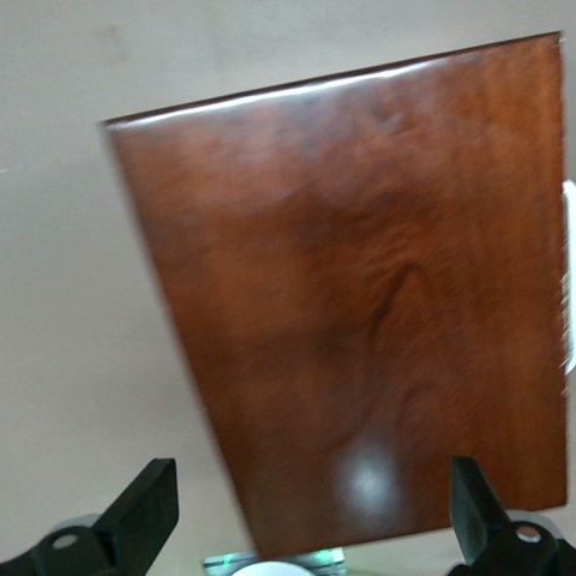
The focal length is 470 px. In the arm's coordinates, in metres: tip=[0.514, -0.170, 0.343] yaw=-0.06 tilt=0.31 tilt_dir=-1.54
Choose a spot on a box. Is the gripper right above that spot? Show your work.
Box: pixel (364, 301)
Spot straight below the gripper: (319, 305)
Gap right in the picture ≈ 0.028 m
Gap up in the picture ≈ 0.002 m
Picture right, in the arm's axes = (cos(yaw), sin(yaw)) = (cos(-0.06), sin(-0.06)) = (0.998, -0.060)
Picture up, in the arm's axes = (-sin(yaw), cos(yaw)) = (0.060, 0.998)
Move = gap right · picture right + gap up · picture up = 0.028 · (0.998, -0.060) + 0.002 · (0.060, 0.998) = (0.028, 0.000) m
New position = tip + move = (0.514, -0.170) + (0.028, 0.000) = (0.542, -0.170) m
Distance to move = √(0.028² + 0.000²) = 0.028 m
Lined up (within 0.02 m)? 0.028 ≥ 0.02, so no
